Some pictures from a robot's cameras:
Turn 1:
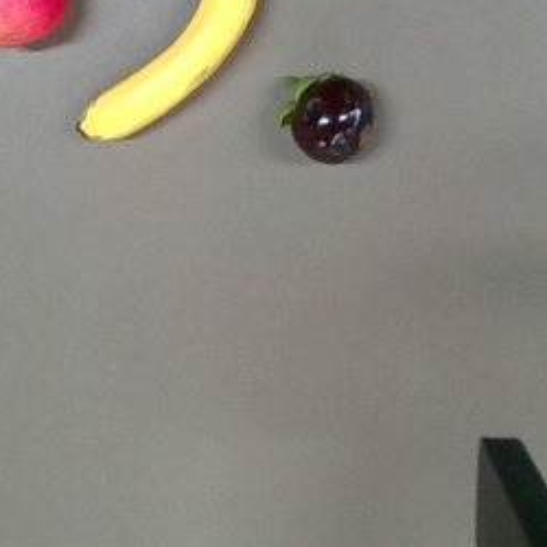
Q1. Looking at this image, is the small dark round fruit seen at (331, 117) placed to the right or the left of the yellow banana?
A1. right

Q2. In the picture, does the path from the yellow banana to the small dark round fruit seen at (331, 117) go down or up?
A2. down

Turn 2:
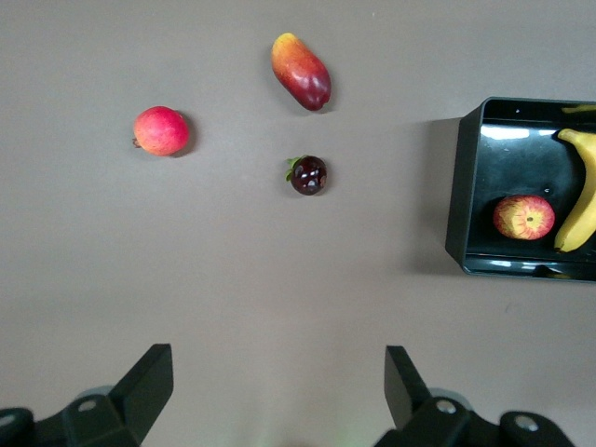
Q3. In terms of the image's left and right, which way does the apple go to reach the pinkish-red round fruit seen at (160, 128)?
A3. left

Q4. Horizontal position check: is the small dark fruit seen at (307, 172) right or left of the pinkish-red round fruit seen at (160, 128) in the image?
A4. right

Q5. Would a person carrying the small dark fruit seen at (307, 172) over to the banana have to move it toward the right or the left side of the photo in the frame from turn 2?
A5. right

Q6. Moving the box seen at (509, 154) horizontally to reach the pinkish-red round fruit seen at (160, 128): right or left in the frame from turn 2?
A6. left

